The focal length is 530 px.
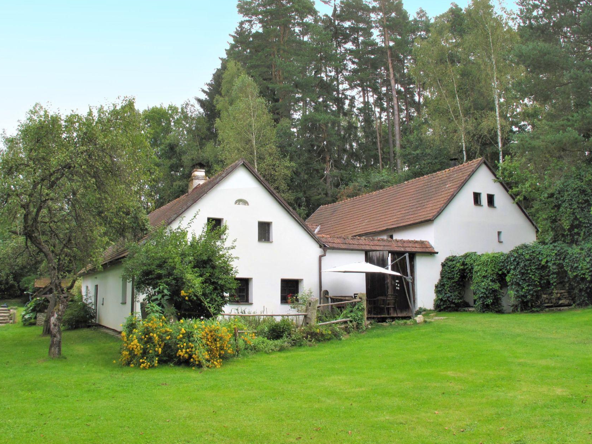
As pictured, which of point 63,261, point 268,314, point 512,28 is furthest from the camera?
point 512,28

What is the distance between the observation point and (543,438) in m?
6.56

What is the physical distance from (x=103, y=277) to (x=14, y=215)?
10350mm

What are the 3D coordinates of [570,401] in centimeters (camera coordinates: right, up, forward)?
(412, -270, 810)

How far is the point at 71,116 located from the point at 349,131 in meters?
33.8

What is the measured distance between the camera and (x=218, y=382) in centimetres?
1002

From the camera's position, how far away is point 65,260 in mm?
14463

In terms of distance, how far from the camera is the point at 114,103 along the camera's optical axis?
13896 millimetres

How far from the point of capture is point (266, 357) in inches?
512

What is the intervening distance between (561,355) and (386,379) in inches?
175

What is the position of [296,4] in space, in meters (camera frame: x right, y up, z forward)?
(0.00, 17.16, 41.06)

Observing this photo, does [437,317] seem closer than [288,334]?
No

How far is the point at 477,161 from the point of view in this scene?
80.0ft

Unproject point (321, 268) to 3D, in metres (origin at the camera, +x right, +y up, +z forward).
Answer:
(0.98, -1.79, 20.48)

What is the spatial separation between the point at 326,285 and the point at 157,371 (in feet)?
33.6

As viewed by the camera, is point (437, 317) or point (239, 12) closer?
point (437, 317)

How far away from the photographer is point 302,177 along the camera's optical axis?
3974 centimetres

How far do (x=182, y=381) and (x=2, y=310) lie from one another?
80.3 ft

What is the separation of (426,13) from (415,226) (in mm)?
28853

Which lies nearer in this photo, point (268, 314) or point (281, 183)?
point (268, 314)

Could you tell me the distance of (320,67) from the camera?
43.0m

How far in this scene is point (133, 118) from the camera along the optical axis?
1430 cm

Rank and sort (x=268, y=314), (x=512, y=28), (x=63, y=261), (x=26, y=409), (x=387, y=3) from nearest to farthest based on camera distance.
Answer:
1. (x=26, y=409)
2. (x=63, y=261)
3. (x=268, y=314)
4. (x=512, y=28)
5. (x=387, y=3)
